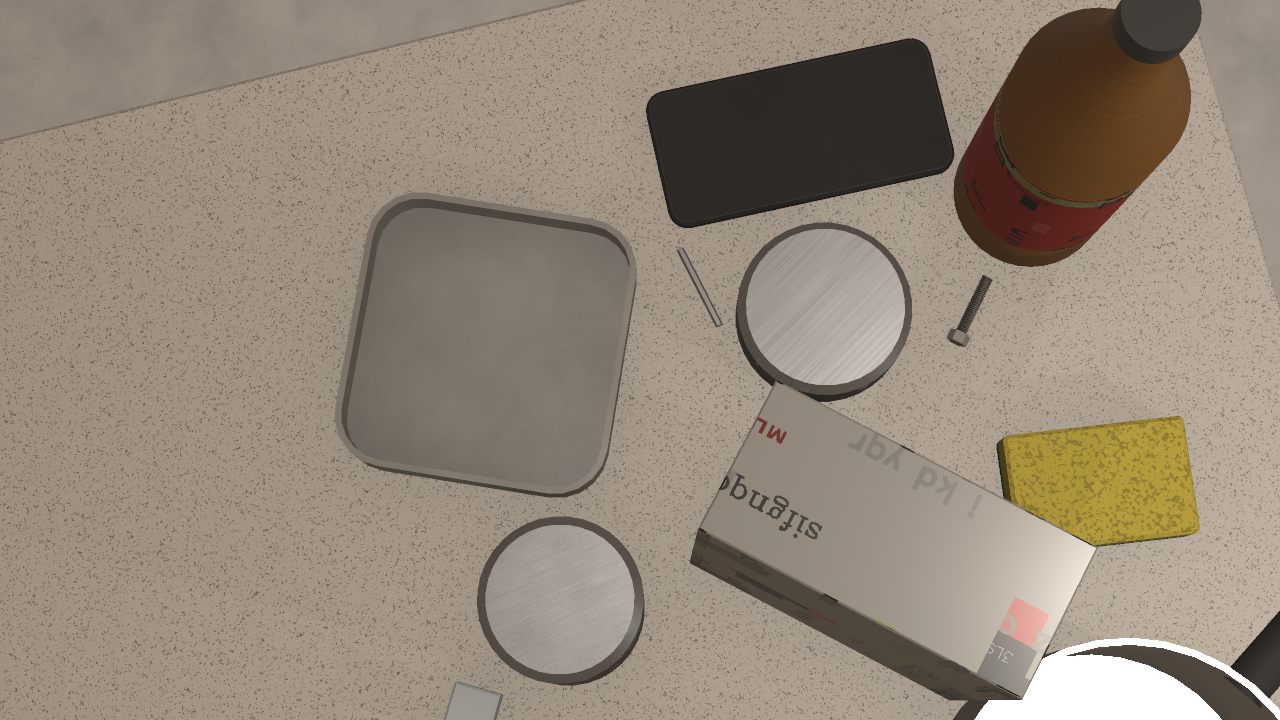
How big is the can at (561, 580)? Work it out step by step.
True span ≈ 7.4 cm
Endpoints: (561, 516), (561, 684)
Span in pixels = 684 - 516 = 168 px
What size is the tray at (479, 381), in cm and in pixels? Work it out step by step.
True span ≈ 14.0 cm
Endpoints: (463, 483), (508, 206)
Span in pixels = sqrt((508 - 463)^2 + (483 - 206)^2) = 281 px
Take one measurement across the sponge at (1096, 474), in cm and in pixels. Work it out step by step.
True span ≈ 5.8 cm
Endpoints: (1091, 426), (1104, 545)
Span in pixels = sqrt((1104 - 1091)^2 + (545 - 426)^2) = 120 px
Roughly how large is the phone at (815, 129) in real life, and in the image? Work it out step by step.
True span ≈ 14.6 cm
Endpoints: (657, 163), (941, 102)
Span in pixels = sqrt((941 - 657)^2 + (163 - 102)^2) = 290 px
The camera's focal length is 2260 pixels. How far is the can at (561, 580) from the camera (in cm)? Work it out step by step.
Distance from the camera = focal length * true span / span in pixels = 2260 * 7.4 / 168 = 99.5 cm
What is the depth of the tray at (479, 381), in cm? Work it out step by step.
Distance from the camera = focal length * true span / span in pixels = 2260 * 14.0 / 281 = 112.6 cm
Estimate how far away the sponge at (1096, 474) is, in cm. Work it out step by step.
Distance from the camera = focal length * true span / span in pixels = 2260 * 5.8 / 120 = 109.2 cm
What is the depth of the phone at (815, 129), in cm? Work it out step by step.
Distance from the camera = focal length * true span / span in pixels = 2260 * 14.6 / 290 = 113.8 cm
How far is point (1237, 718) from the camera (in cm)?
106.6
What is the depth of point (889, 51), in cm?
114.1
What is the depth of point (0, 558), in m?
1.114
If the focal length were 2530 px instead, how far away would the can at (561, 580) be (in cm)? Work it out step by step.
Distance from the camera = focal length * true span / span in pixels = 2530 * 7.4 / 168 = 111.4 cm
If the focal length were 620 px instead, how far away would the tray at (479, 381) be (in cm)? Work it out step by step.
Distance from the camera = focal length * true span / span in pixels = 620 * 14.0 / 281 = 30.9 cm
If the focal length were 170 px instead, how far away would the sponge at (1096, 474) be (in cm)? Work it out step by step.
Distance from the camera = focal length * true span / span in pixels = 170 * 5.8 / 120 = 8.2 cm
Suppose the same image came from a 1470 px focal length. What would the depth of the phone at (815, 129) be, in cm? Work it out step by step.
Distance from the camera = focal length * true span / span in pixels = 1470 * 14.6 / 290 = 74.0 cm
